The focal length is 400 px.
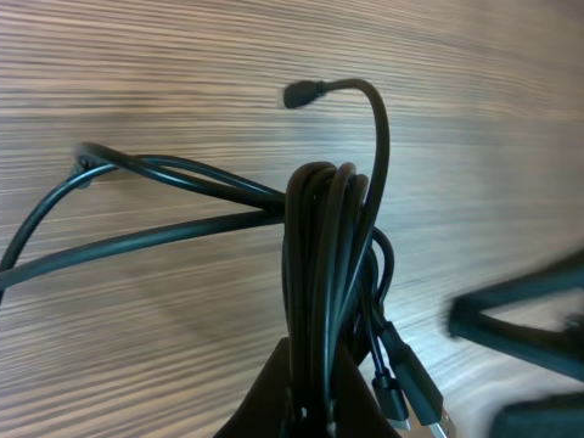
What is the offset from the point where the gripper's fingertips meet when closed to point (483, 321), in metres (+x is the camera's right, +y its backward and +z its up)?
(0.069, -0.052, -0.006)

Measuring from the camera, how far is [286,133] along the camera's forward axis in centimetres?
23.0

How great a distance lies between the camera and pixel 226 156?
21.5cm

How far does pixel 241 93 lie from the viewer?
214 millimetres

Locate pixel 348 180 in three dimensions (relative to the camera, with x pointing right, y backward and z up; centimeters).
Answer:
(1.4, -9.4, 0.9)

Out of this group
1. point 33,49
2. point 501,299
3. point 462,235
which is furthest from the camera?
point 462,235

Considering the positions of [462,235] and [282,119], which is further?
[462,235]

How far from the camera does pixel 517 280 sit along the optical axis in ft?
0.463

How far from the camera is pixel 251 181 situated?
22.1cm

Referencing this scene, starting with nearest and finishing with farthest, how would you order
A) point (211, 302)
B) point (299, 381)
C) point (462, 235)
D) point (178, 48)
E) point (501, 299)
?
point (299, 381) → point (501, 299) → point (178, 48) → point (211, 302) → point (462, 235)

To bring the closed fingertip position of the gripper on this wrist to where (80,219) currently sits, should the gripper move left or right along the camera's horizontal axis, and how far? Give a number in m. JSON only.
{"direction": "left", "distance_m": 0.101}

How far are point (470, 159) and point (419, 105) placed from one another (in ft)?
0.234

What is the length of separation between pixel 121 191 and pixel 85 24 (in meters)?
0.074

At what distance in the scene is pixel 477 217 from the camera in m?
0.324

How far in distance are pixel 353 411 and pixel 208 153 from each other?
0.172 meters

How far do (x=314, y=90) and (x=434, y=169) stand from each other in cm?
11.9

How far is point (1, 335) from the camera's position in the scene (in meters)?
0.178

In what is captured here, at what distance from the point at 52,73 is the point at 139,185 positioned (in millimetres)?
58

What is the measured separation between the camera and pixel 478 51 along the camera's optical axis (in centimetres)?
29.9

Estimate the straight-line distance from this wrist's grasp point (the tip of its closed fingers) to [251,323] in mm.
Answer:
145

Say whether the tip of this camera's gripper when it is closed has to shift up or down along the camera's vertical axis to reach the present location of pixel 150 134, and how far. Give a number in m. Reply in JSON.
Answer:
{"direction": "up", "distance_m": 0.075}

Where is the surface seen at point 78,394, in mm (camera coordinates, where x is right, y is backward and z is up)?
(-103, -196, -85)

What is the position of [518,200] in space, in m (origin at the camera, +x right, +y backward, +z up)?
(0.209, -0.350, 0.017)

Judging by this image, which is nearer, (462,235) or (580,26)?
(462,235)

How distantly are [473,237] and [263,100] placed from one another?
21.6 centimetres

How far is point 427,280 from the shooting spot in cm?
30.5

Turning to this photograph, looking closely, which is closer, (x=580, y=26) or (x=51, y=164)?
(x=51, y=164)
